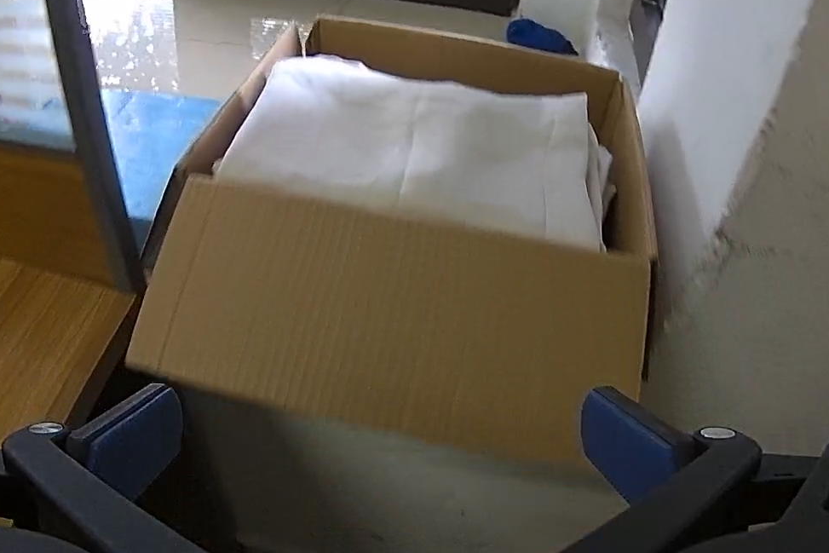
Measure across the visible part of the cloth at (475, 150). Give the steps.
True span ≈ 27.1 cm
Edges: (252, 110), (604, 174)
Apparent span = √((604 - 252)² + (174 - 110)²) = 358 px
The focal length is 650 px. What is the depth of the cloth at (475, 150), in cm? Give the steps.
Distance = focal length × true span / apparent span = 650 × 27.1 / 358 = 49.2 cm
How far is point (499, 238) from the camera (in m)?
0.378
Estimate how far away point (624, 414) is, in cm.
11.1
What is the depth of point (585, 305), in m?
0.356
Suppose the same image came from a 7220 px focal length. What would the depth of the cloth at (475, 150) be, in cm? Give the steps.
Distance = focal length × true span / apparent span = 7220 × 27.1 / 358 = 546.5 cm
